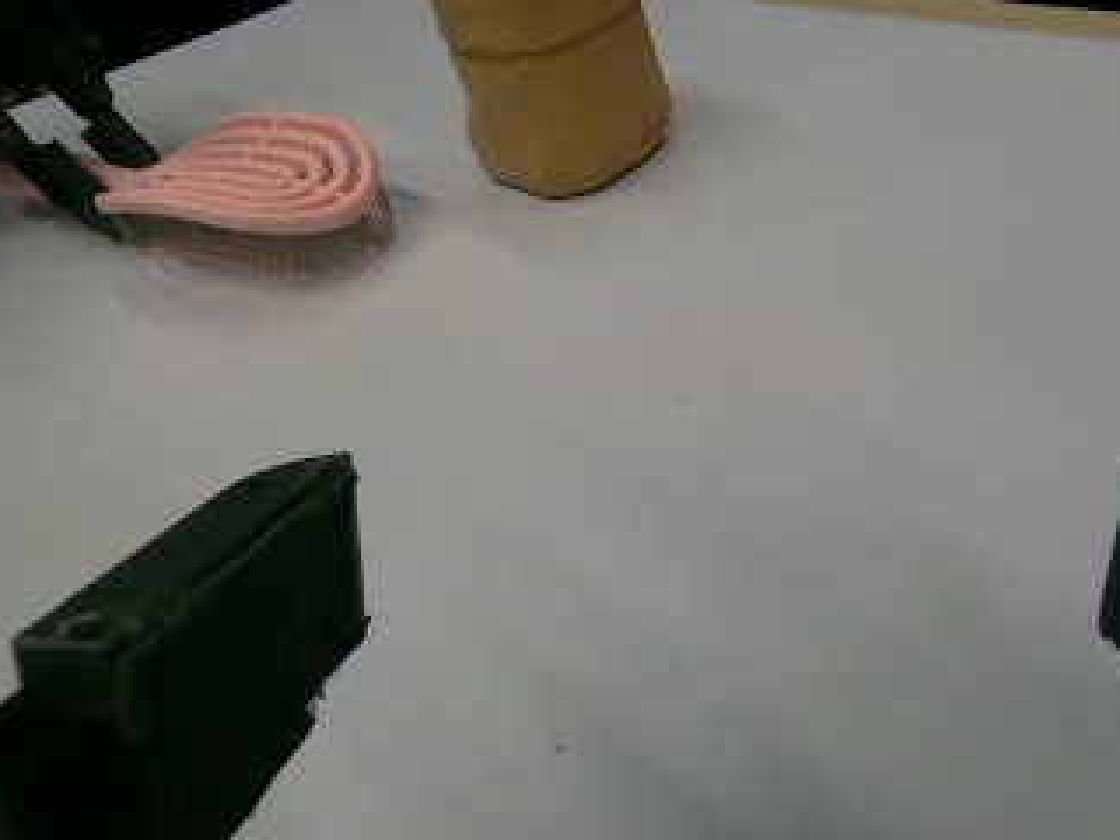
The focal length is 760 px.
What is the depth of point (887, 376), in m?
0.212
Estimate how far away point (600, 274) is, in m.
0.267
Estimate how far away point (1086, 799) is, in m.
0.132
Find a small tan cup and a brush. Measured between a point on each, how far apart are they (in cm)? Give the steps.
Small tan cup: pixel (554, 57), depth ≈ 26.9 cm
Brush: pixel (264, 201), depth ≈ 27.7 cm
Difference across the image ≈ 11.8 cm
Depth difference = 27.7 - 26.9 = 0.8 cm
Total distance = √(difference across the image² + depth difference²) = √(11.8² + 0.8²) = 11.8 cm
